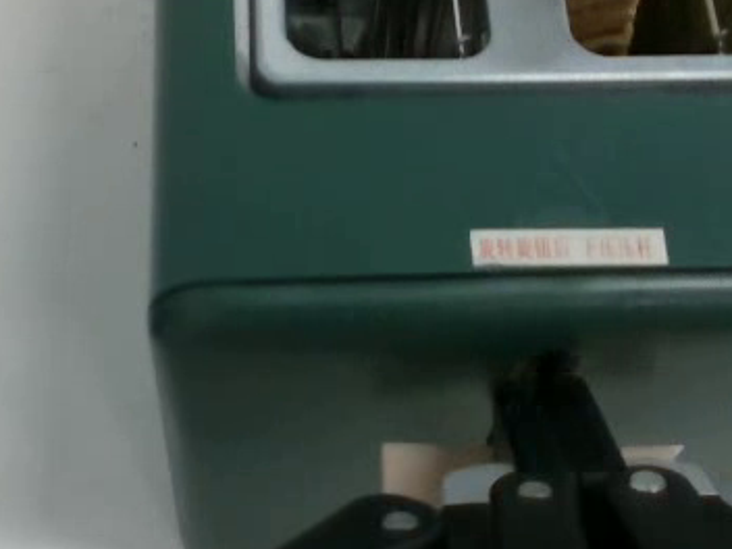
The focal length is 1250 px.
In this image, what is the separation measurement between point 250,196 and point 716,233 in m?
0.078

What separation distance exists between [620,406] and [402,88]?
0.072 meters

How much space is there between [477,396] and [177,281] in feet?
0.189

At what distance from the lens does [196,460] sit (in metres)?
0.250

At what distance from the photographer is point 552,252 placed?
0.209 meters

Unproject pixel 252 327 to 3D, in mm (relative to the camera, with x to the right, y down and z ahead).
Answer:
(-18, 9, 203)

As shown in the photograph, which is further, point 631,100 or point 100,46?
point 100,46

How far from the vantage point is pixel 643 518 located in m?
0.144

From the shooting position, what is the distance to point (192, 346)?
206mm

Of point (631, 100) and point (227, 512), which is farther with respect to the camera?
point (227, 512)

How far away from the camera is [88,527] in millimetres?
350

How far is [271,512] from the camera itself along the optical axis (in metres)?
0.281

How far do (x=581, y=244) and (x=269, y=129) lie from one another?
0.057 m

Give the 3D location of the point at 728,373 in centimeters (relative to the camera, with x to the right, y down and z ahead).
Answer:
(6.5, 1.8, 22.6)

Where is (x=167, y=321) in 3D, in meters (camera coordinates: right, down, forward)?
(-0.033, 0.008, 0.206)

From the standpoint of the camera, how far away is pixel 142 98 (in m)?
0.421

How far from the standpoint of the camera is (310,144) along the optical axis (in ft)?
0.714

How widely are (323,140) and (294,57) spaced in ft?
0.059

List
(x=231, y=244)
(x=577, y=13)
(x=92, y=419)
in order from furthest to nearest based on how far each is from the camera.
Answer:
(x=92, y=419) > (x=577, y=13) > (x=231, y=244)

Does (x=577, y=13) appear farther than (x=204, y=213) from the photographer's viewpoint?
Yes

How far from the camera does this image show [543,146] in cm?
22.0

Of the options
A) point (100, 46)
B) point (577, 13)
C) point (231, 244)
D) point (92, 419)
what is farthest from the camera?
point (100, 46)

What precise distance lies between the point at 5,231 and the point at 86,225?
0.082 feet
